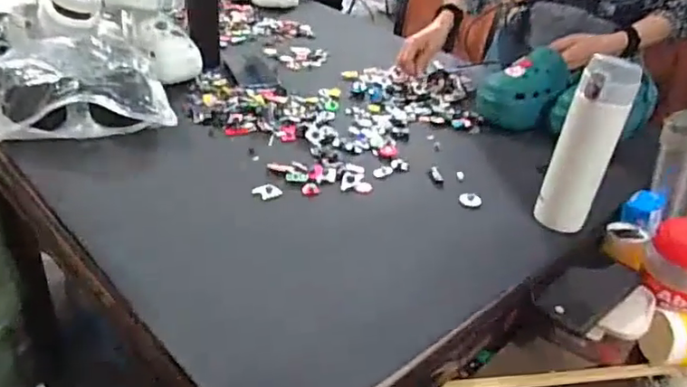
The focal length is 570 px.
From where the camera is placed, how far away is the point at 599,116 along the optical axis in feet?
2.224

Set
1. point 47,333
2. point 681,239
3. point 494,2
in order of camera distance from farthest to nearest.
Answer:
point 47,333
point 494,2
point 681,239

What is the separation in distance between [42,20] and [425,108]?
27.35 inches

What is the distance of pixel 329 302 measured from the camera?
76.9cm

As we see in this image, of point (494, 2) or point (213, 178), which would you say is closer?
point (213, 178)

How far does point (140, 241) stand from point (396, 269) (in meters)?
0.343

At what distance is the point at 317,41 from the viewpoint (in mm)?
1341

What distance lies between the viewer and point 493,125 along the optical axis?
39.87 inches

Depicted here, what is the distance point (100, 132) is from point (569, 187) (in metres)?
0.684

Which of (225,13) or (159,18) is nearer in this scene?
(159,18)

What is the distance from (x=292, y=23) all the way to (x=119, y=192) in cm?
78.7

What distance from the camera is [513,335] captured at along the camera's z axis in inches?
27.47

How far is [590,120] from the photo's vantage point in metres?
0.685

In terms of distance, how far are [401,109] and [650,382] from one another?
1.896 ft

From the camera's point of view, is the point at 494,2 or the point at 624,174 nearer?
the point at 624,174

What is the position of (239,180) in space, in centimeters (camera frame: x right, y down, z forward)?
(-14.4, -1.8, 78.1)

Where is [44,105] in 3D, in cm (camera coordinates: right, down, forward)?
(-42.3, -12.5, 79.0)

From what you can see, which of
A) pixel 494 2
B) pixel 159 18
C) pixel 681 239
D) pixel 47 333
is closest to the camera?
pixel 681 239

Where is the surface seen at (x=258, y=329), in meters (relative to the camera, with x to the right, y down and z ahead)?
(-0.116, 0.184, 0.766)

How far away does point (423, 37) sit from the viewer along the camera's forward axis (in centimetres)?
111.5

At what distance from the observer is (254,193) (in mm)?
769

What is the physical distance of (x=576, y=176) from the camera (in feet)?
2.354

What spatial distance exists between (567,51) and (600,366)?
59.3 cm
